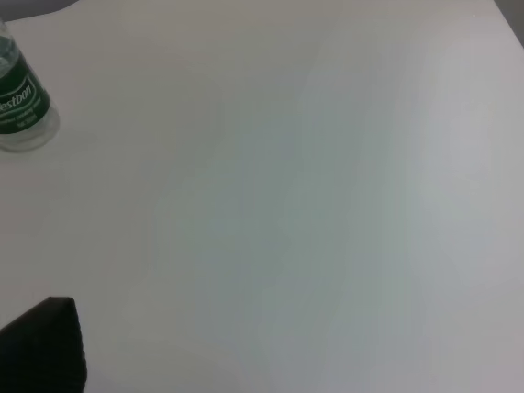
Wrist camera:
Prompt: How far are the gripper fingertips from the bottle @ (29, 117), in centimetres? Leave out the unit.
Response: 34.0

